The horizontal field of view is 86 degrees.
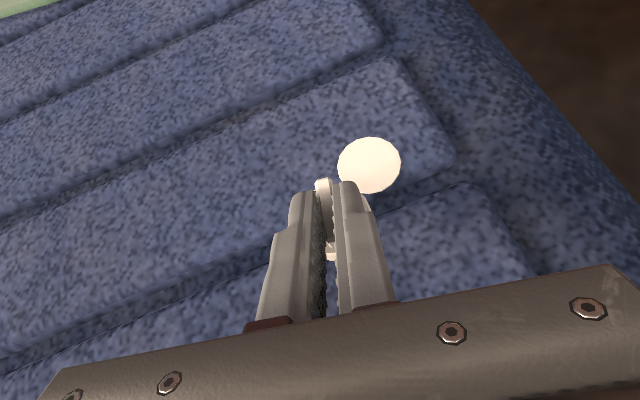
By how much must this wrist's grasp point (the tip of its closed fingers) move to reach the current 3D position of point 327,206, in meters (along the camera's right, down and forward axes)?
(-0.001, 0.000, -0.005)

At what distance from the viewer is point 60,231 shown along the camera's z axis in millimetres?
250

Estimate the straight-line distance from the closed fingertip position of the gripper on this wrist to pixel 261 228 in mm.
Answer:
77

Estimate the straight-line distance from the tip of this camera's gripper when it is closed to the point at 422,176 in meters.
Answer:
0.086

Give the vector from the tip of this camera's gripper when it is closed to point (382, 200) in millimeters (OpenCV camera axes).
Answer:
(35, -2, 62)

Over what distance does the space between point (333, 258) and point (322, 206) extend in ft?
0.093

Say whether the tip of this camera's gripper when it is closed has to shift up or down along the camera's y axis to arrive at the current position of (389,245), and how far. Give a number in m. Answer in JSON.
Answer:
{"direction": "down", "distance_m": 0.023}

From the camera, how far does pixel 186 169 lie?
24.5 cm

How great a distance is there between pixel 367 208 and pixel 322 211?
2.4cm

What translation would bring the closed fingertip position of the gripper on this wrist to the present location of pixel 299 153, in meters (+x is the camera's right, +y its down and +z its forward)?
(-0.017, -0.034, 0.077)

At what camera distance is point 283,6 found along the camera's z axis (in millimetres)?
283

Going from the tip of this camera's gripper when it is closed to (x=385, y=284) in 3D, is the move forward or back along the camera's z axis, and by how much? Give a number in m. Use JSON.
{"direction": "back", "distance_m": 0.066}

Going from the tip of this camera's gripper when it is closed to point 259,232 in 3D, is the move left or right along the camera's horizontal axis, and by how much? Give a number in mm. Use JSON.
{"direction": "left", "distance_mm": 42}

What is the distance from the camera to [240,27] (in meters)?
0.285

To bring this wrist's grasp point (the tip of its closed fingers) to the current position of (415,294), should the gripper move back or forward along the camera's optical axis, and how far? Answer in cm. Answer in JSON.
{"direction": "forward", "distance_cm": 3.0}

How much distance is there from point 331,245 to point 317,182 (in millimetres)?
29

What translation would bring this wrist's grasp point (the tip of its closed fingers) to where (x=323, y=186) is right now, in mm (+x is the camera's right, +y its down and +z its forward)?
(-2, -8, -1)

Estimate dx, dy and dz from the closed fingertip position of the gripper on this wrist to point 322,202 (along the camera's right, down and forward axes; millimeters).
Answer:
(-3, -1, -3)

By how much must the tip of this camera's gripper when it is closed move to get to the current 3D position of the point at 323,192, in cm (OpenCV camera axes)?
(-0.2, -0.6, -0.2)

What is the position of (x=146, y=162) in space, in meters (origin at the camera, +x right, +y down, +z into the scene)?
(-0.135, -0.029, 0.267)
